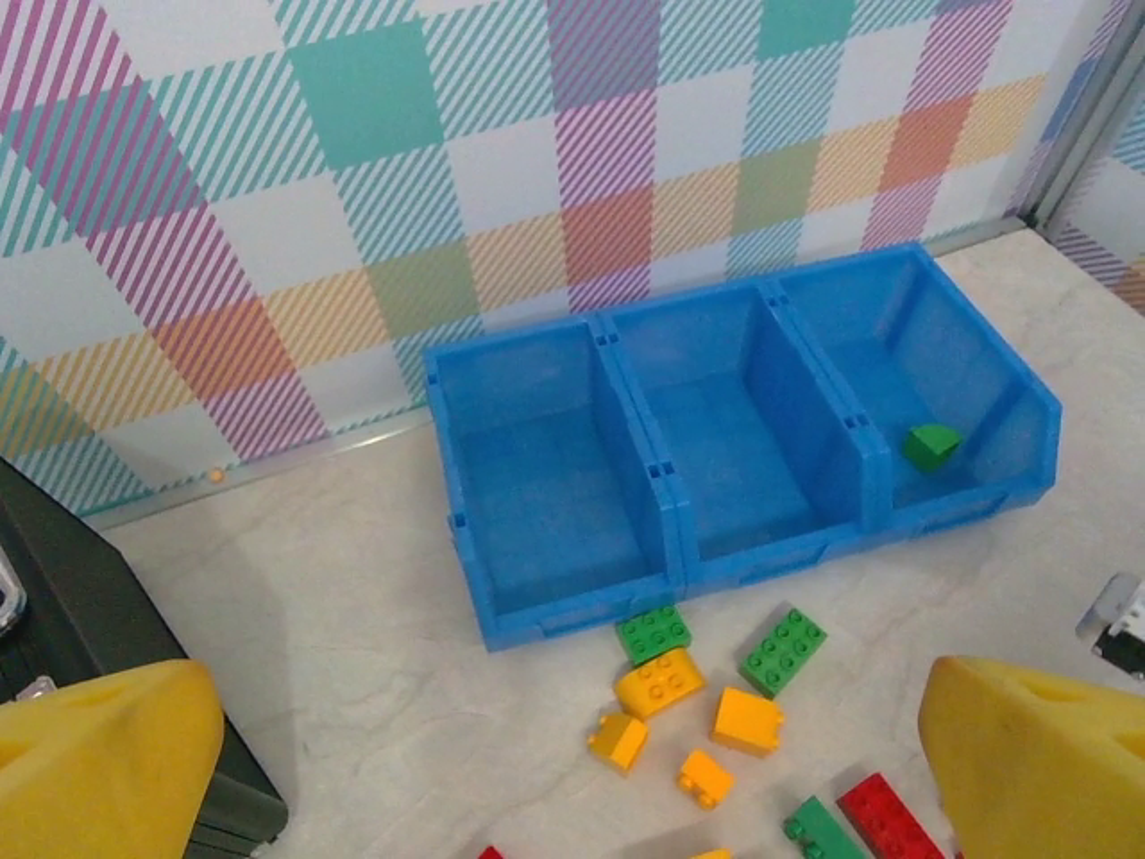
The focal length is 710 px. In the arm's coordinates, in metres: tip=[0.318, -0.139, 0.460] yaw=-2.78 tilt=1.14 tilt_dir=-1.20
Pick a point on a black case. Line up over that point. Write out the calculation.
Black case: pixel (93, 625)
Where the gripper would land: below the image
Error right in the image ≈ -0.270 m
Error up in the image ≈ 0.132 m
Image right, in the arm's axes = (cos(yaw), sin(yaw)) = (cos(-2.78), sin(-2.78)) = (-0.935, -0.354)
Image up, in the arm's axes = (-sin(yaw), cos(yaw)) = (0.354, -0.935)
Move = error right × image right + error up × image up = -0.270 × (-0.935, -0.354) + 0.132 × (0.354, -0.935) = (0.299, -0.028) m
Target = tip + move = (0.318, -0.139) + (0.299, -0.028) = (0.617, -0.167) m
Length of the move = √(0.299² + (-0.028)²) = 0.300 m
Lined up before the move (within 0.02 m)? 0.300 ≥ 0.02, so no
